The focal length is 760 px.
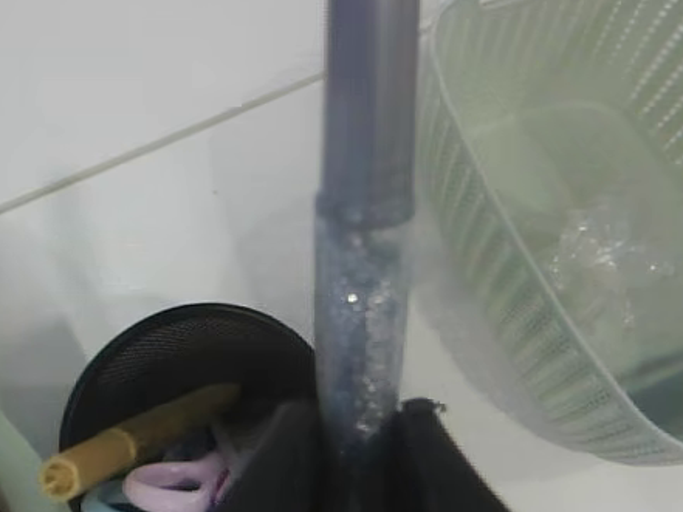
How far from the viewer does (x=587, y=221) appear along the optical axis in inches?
12.90

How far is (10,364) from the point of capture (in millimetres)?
328

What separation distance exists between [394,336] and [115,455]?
5.61 inches

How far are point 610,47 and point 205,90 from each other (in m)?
0.207

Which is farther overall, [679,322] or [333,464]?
[679,322]

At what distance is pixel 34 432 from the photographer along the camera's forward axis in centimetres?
31.8

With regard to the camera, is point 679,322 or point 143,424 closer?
point 143,424

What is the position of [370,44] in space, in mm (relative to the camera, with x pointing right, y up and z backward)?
(3, 25, -90)

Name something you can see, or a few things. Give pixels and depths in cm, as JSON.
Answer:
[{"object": "glittery grey glue tube", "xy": [364, 218], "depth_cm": 9.5}, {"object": "holder", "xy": [110, 390], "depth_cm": 23.8}, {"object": "yellow glue stick", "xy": [132, 444], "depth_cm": 22.6}]

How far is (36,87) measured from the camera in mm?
385

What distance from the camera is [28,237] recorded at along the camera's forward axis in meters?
0.352

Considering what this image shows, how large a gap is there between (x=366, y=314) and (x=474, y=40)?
0.274 m

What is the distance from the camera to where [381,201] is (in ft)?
0.312

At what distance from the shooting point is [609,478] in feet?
1.096

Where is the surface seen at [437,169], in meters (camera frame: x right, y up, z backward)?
(0.042, 0.038, -0.334)

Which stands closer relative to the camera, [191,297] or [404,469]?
[404,469]

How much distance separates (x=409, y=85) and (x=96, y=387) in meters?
0.172

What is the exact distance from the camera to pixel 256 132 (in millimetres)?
388
